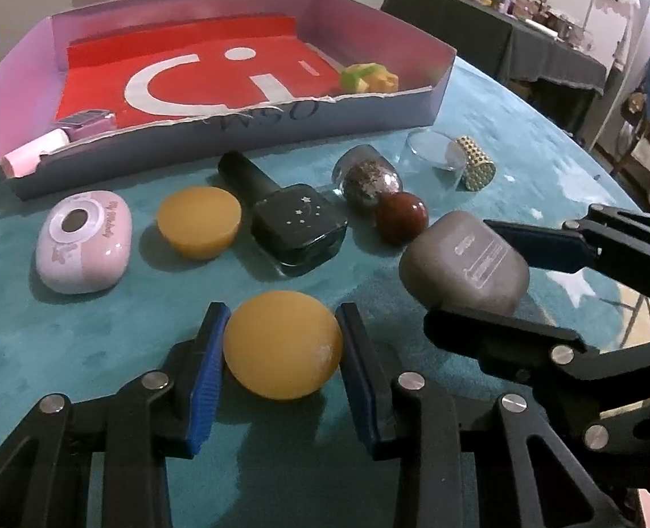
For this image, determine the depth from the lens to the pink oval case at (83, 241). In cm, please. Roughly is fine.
11

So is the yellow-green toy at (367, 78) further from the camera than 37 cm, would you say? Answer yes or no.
no

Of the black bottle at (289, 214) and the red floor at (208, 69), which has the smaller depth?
black bottle

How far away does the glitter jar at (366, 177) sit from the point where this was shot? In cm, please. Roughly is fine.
17

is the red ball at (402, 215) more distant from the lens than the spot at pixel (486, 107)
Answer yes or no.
no

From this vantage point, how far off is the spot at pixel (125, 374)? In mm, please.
110

